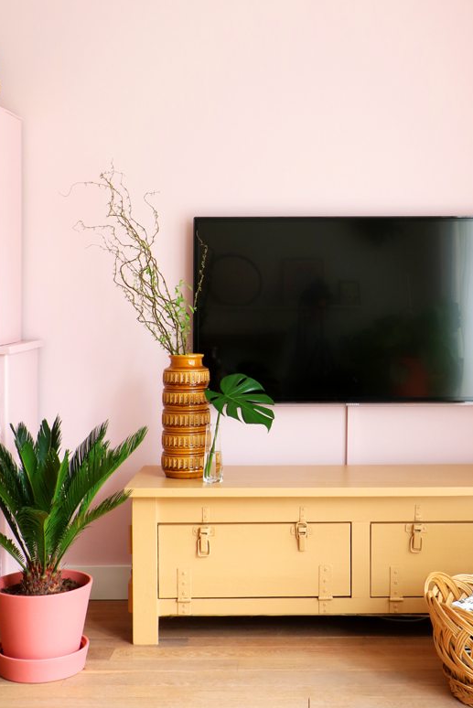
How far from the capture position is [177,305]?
3227 mm

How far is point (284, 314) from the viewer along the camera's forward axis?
3366 millimetres

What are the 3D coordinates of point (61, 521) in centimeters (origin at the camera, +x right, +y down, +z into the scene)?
(-52, 50, 276)

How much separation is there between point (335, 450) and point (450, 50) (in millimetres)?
1551

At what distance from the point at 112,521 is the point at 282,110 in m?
1.68

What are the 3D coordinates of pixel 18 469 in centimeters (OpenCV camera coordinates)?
(-71, 38, 301)

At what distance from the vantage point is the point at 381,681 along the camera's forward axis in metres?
2.69

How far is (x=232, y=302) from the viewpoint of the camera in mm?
3369

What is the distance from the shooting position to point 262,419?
308 cm

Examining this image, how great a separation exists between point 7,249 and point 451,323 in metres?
1.62

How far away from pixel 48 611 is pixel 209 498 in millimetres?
622

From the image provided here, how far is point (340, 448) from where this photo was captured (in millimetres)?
3462

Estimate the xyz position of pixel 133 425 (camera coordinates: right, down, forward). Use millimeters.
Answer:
(-390, 271, 3479)

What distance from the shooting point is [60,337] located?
3463mm

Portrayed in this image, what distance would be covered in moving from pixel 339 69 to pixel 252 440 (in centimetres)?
143

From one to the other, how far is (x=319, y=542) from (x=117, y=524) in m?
0.87

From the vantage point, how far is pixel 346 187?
11.2ft

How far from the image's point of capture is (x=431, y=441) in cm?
346
